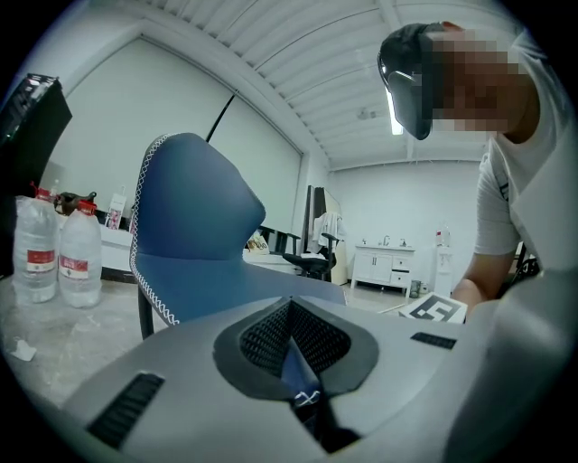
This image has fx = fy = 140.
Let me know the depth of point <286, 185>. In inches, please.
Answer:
97.0 inches
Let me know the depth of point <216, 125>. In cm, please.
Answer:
134.3 centimeters
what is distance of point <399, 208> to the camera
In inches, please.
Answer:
95.5 inches
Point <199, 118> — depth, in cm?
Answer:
116.9 centimeters
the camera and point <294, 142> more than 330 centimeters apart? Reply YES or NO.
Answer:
NO
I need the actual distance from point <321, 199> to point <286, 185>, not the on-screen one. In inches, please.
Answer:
28.0 inches
